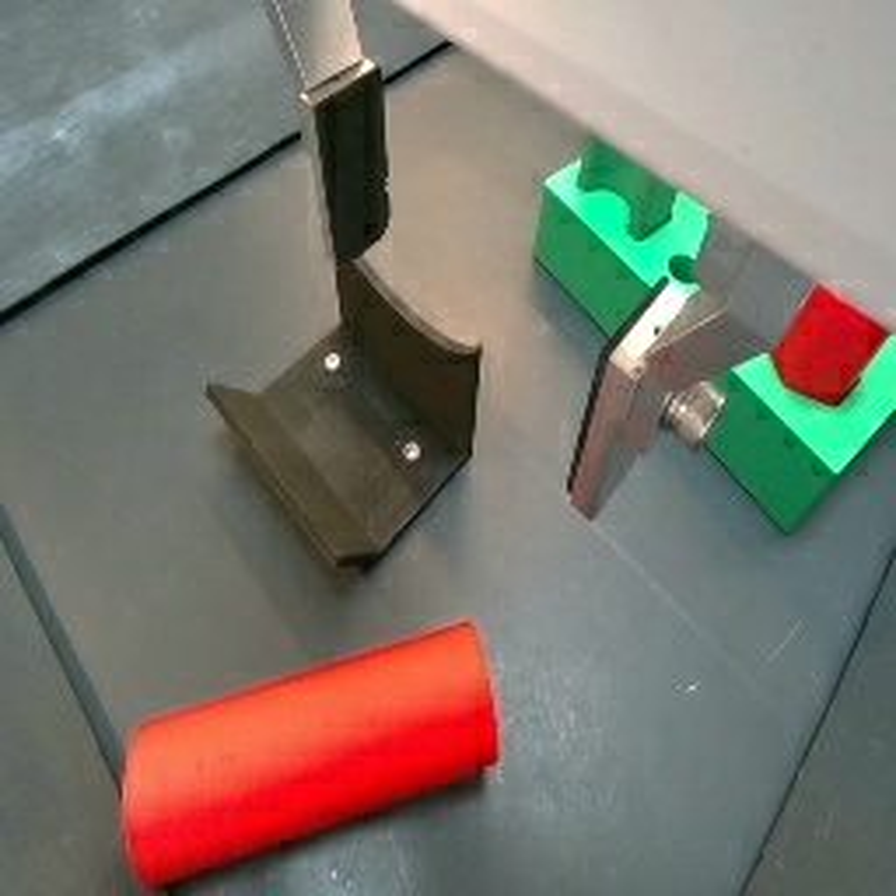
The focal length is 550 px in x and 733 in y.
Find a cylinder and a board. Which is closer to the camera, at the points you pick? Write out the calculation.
Cylinder: at (309, 747), depth ~ 22.2 cm
Board: at (596, 264), depth ~ 37.4 cm
Compare the depths: 22.2 < 37.4
Closer to the camera: cylinder
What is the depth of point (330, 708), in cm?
22.9
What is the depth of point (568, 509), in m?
0.328
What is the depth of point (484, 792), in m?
0.260
